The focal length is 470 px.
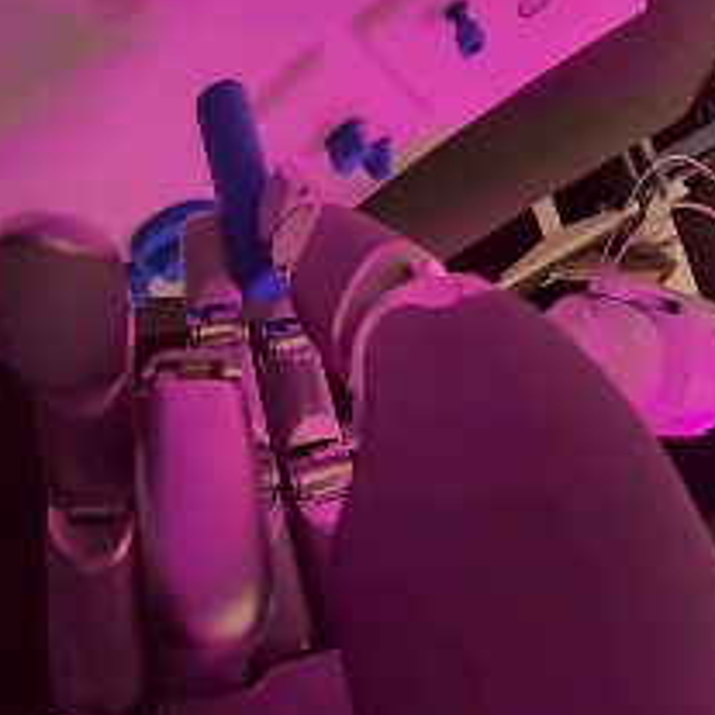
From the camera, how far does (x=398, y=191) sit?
39.3cm

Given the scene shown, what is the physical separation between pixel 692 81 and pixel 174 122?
0.569 meters

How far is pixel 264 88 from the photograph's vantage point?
196 millimetres

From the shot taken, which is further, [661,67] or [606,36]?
[661,67]

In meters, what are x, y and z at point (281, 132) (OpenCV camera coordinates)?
(-0.040, -0.093, 0.229)

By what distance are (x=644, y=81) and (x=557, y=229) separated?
1.204m

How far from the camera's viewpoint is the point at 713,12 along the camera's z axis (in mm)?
286

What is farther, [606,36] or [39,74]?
[606,36]

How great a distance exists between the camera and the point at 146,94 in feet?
0.541

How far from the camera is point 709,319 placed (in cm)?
34.5

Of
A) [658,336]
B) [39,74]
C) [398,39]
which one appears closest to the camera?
[39,74]

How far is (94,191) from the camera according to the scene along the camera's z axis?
196 mm

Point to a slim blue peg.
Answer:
[229, 153]

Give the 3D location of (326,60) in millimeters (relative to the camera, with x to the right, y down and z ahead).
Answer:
(-15, -109, 197)

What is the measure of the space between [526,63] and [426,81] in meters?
0.083

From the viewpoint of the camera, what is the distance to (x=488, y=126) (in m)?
0.351

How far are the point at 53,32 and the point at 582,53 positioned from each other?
1.079 ft

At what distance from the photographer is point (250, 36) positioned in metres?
0.165
